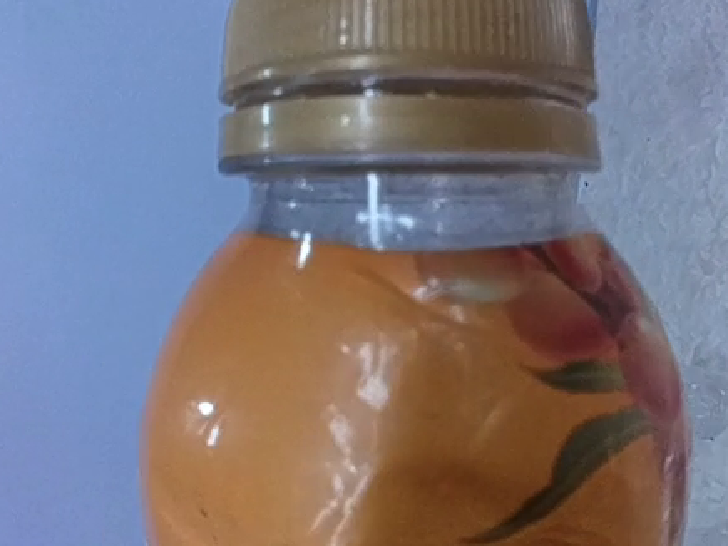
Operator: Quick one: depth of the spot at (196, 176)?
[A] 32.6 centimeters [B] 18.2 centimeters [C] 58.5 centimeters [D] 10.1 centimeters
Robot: [C] 58.5 centimeters
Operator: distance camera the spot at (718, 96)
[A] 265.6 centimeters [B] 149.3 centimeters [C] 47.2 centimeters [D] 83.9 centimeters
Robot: [C] 47.2 centimeters
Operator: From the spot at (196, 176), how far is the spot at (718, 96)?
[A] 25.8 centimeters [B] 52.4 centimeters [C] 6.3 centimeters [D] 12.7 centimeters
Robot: [B] 52.4 centimeters
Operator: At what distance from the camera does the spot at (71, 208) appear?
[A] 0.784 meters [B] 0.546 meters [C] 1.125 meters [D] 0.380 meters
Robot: [B] 0.546 meters
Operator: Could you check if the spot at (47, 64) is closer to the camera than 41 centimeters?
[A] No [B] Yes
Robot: [A] No
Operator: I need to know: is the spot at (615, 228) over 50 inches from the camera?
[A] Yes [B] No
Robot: [B] No
